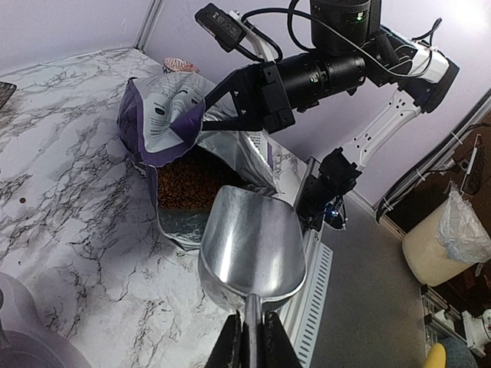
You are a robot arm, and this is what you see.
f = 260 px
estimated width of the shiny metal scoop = 6 centimeters
